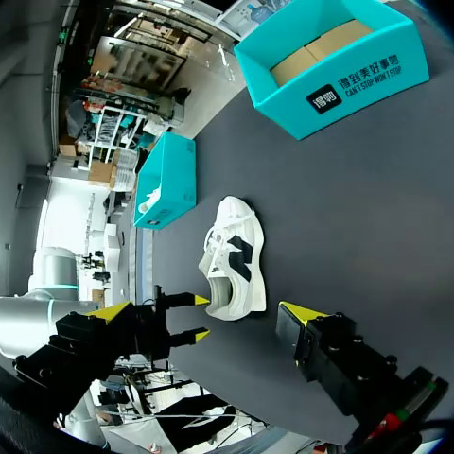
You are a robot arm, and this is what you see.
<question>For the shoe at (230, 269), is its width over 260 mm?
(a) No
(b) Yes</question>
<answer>(a)</answer>
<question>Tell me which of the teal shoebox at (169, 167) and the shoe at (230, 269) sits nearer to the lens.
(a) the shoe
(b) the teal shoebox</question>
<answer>(a)</answer>
